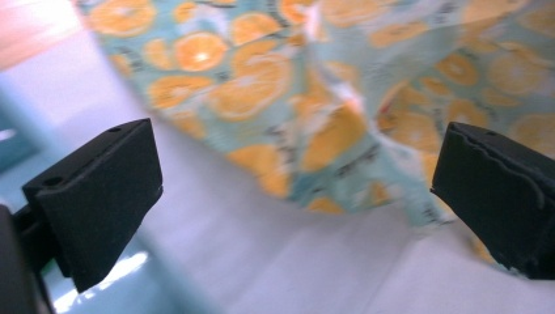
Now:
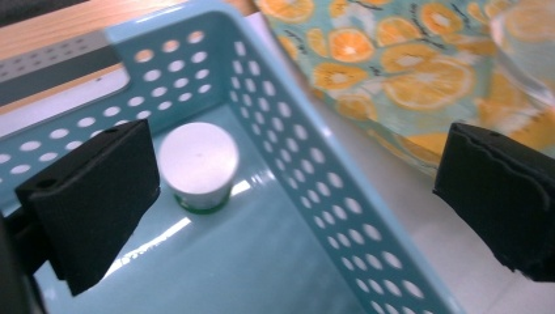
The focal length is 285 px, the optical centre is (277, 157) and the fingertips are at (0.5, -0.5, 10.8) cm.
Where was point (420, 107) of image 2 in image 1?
[240, 117]
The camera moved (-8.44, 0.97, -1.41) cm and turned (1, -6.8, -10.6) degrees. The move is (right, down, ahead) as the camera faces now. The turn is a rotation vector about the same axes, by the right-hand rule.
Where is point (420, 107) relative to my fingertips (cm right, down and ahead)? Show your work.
Match in image 1: (240, 117)
Lens distortion: small
With the camera's turn undone = (240, 117) rotated by (-1, 6.8, 10.6) degrees = (281, 119)
Disparity in x = 281 - 420 = -139 px
Pixels from centre = 281 - 277 = 4 px
Depth = (focal length * move right - pixels from centre * move ahead) / disparity = (285 * (-8.44) - 4 * (-1.41)) / (-139) = (-2405.4 - (-5.64)) / (-139) = -2399.76 / (-139) = 17.3 cm
Right of the camera = (x - centre x) * depth / focal length = (420 - 277) * 17.3 / 285 = 8.7 cm
Down from the camera = (y - centre y) * depth / focal length = (107 - 157) * 17.3 / 285 = -3.0 cm
Offset = (right, down, depth) - fingertips = (8.7, -3.0, 17.3) - (0.5, -0.5, 10.8) = (8.2, -2.5, 6.5) cm
Between the fingers? no
